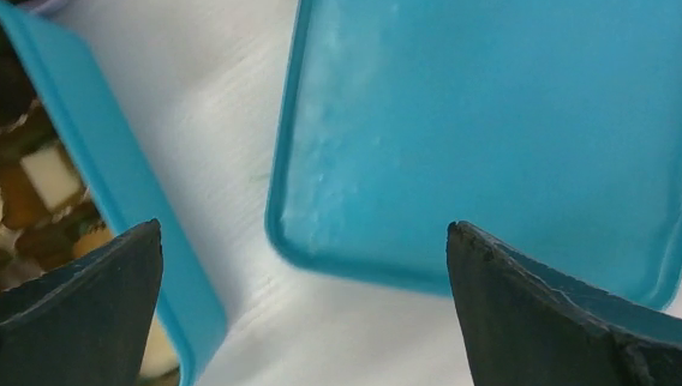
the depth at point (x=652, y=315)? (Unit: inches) 3.4 in
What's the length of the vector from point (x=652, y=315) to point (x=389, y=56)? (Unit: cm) 17.6 cm
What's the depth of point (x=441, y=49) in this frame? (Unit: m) 0.238 m
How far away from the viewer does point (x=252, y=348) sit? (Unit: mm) 255 mm
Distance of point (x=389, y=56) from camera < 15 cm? nope
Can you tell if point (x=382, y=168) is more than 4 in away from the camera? yep
